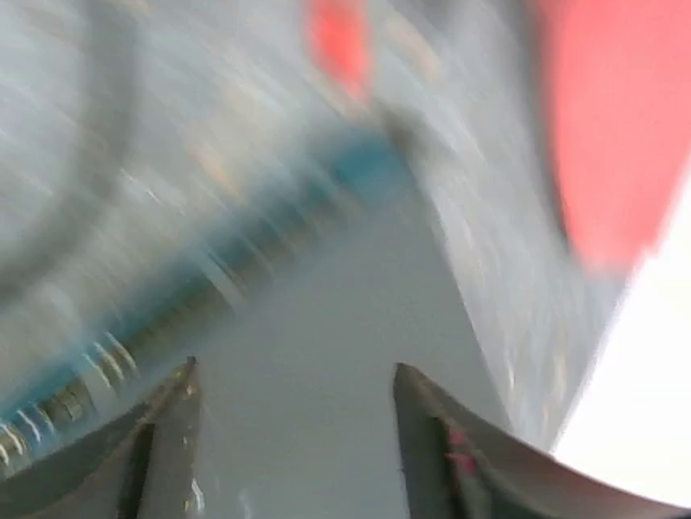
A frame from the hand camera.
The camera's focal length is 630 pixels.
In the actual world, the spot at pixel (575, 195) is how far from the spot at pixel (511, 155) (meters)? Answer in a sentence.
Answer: From the spot at pixel (575, 195) to the spot at pixel (511, 155) it is 0.067 m.
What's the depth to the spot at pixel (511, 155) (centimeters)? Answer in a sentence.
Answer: Seen from the camera, the spot at pixel (511, 155) lies at a depth of 37.9 cm.
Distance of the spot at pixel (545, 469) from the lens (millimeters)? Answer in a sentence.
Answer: The spot at pixel (545, 469) lies at roughly 85 mm from the camera.
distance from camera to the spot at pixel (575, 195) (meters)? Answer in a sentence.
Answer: The spot at pixel (575, 195) appears at a camera distance of 0.417 m.
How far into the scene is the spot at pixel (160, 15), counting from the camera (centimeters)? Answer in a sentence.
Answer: The estimated depth of the spot at pixel (160, 15) from the camera is 23.5 cm.
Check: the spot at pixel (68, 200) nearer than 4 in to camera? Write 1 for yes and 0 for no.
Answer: 0
